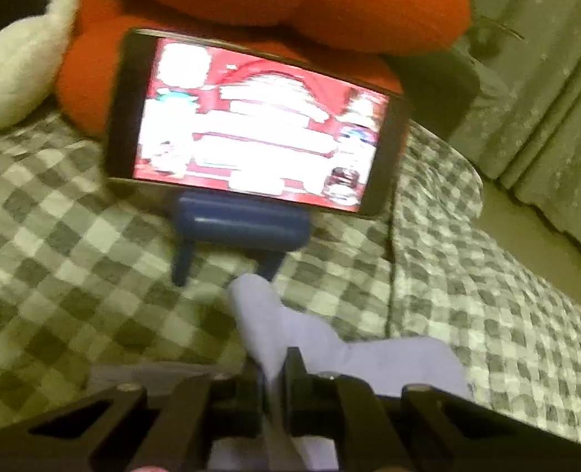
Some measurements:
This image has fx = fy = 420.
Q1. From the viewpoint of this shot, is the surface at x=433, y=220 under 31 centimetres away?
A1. No.

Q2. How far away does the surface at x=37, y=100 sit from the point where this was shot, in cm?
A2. Somewhere near 25.9 centimetres.

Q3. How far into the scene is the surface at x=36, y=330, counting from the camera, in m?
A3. It's 0.179 metres away.

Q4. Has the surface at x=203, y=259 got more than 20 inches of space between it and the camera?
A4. No.

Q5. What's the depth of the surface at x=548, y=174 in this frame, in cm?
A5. Roughly 166.7 centimetres from the viewpoint.

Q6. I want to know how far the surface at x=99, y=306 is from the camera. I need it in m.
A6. Its depth is about 0.205 metres.

